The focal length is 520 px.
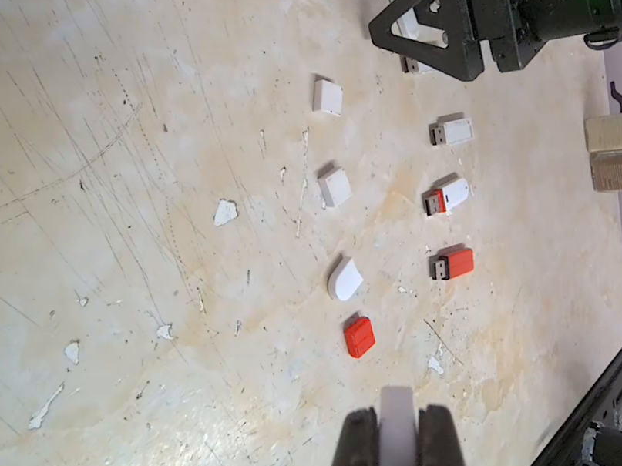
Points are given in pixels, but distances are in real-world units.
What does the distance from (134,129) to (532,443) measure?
17.72 inches

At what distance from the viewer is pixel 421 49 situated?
301 millimetres

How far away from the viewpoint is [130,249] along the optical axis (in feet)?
0.755

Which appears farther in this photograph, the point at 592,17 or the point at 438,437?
the point at 592,17

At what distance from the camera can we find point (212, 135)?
0.253 m

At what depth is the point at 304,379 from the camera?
29.7 centimetres

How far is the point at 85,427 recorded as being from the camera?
0.729 ft

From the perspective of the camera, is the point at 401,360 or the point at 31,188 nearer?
the point at 31,188

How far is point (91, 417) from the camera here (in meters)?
0.224

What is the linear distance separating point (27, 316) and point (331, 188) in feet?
0.501

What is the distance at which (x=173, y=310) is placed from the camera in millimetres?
244

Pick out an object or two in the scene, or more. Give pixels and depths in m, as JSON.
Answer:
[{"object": "white cover", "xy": [397, 451], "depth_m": 0.086}]

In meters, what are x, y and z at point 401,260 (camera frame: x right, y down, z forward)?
(0.064, 0.016, 0.355)

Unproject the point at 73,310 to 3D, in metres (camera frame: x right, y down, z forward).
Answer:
(-0.087, 0.025, 0.217)

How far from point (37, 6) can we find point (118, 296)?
4.29 inches

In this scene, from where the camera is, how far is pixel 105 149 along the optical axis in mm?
221

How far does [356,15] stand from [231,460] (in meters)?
0.244

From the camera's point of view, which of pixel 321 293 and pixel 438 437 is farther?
pixel 321 293
